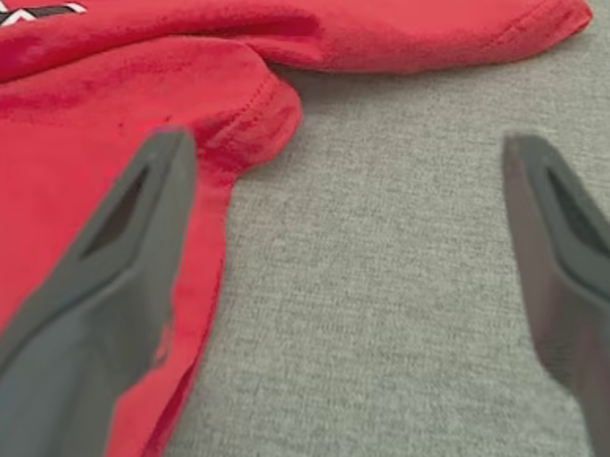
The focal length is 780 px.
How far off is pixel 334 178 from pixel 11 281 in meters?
0.098

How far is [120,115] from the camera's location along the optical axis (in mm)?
246

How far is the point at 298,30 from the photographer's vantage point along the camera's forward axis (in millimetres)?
251

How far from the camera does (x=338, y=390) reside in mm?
201

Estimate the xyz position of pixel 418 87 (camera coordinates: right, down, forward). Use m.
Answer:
(0.041, -0.050, 0.275)

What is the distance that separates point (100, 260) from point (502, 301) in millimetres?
148

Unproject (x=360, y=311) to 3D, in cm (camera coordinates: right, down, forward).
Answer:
(1.5, 2.1, 21.4)

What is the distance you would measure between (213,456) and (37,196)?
93mm

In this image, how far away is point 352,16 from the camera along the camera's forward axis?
0.254 meters

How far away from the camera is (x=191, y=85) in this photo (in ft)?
0.797

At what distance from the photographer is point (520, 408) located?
0.640ft

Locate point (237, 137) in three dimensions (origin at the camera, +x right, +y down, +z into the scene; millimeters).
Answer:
(-20, -27, 235)

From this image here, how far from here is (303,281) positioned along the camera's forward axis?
8.72 inches

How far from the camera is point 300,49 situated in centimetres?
25.0

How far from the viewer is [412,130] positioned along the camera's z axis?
0.857 feet
